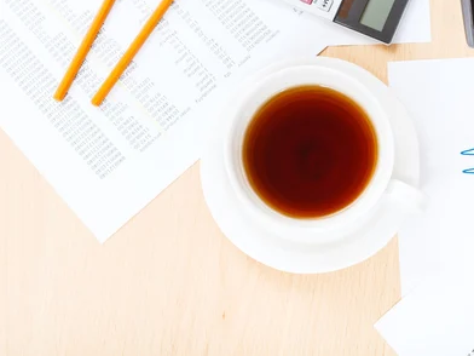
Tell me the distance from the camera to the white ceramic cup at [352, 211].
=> Roughly 78.6 cm.
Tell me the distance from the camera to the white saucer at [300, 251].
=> Roughly 80.5 cm.
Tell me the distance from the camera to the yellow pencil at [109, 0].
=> Roughly 84.4 cm.
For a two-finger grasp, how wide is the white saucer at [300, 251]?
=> Roughly 15.9 cm.
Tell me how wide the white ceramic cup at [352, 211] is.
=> Roughly 12.6 cm.
